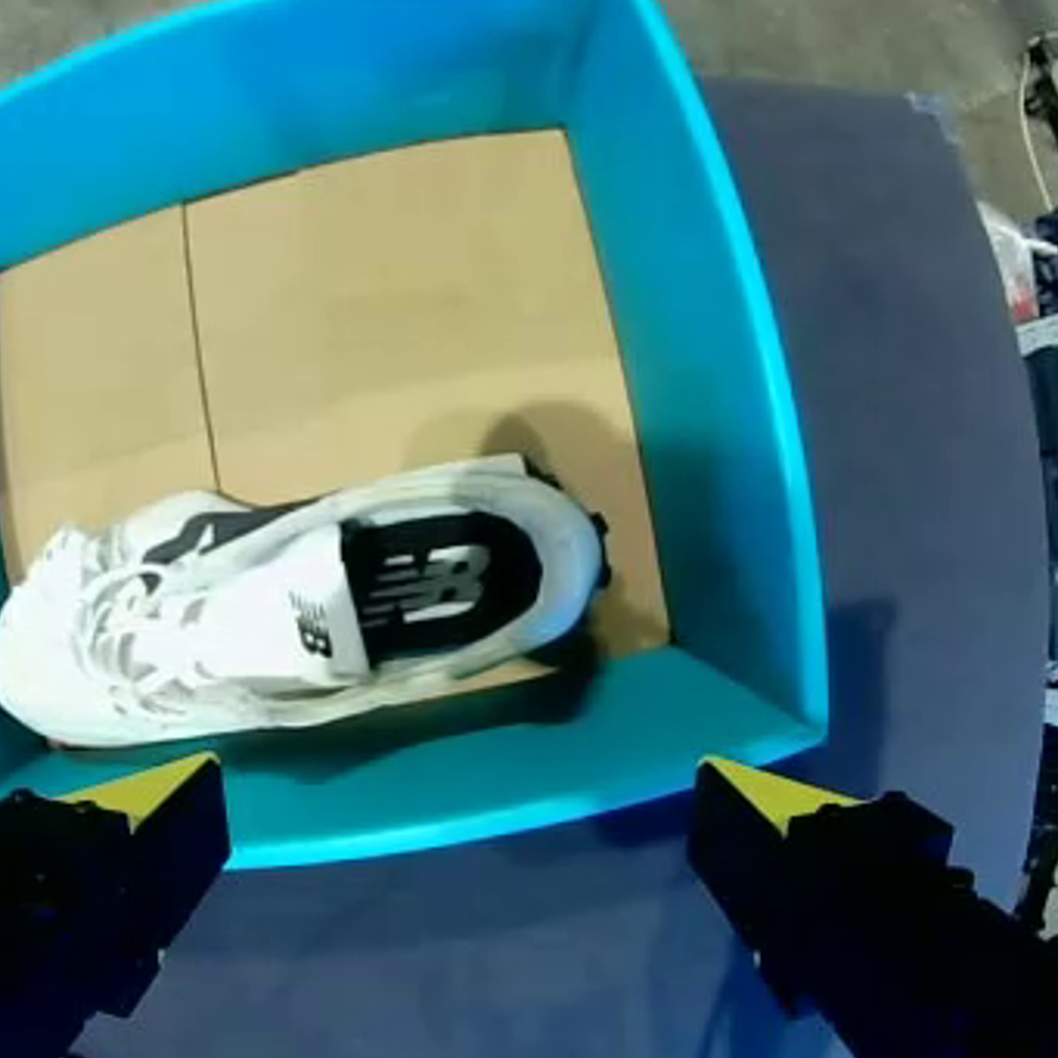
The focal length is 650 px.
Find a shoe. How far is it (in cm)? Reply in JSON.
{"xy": [203, 618], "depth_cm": 22.9}
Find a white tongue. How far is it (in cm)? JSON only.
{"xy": [277, 628], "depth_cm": 22.2}
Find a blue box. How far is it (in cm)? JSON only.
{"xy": [277, 79], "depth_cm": 22.3}
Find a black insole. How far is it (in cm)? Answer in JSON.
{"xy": [435, 581], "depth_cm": 27.2}
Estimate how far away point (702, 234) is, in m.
0.20
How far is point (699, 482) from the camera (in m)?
0.25
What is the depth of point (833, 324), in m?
0.32
